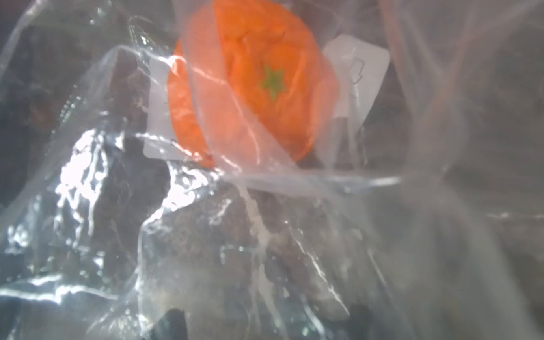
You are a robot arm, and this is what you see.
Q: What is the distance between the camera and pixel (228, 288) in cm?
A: roughly 16.5 cm
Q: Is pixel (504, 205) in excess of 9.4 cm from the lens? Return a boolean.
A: true
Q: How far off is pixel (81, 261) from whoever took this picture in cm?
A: roughly 18.2 cm
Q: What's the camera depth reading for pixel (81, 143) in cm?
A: roughly 23.7 cm
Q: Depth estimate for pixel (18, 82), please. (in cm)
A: roughly 29.1 cm
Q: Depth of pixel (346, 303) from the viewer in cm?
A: roughly 15.5 cm
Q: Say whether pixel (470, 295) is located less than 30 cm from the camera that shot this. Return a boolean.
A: true
